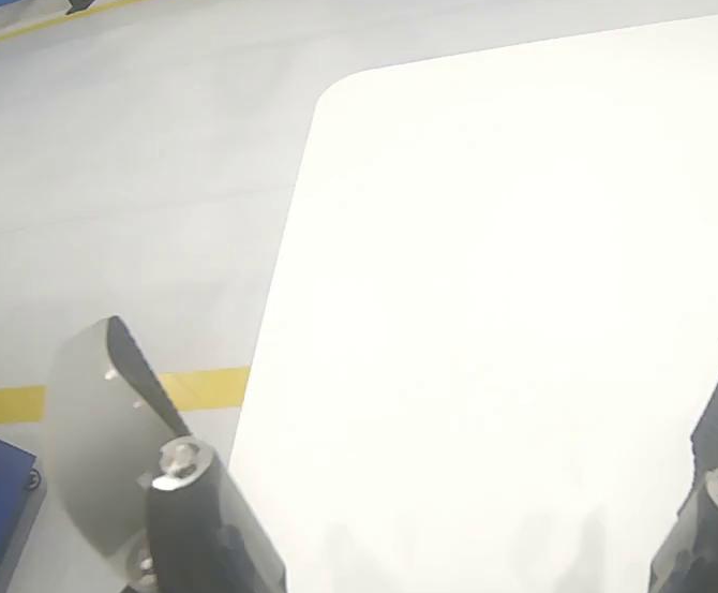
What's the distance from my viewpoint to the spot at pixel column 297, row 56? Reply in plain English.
As far as I can tell, the spot at pixel column 297, row 56 is 222.7 cm from the camera.
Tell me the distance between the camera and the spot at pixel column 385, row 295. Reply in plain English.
The distance from the camera to the spot at pixel column 385, row 295 is 35.9 cm.
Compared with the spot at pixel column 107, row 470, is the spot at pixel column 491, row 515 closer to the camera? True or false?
False
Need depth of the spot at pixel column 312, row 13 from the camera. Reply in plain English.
Along the camera's viewing axis, the spot at pixel column 312, row 13 is 245.1 cm out.
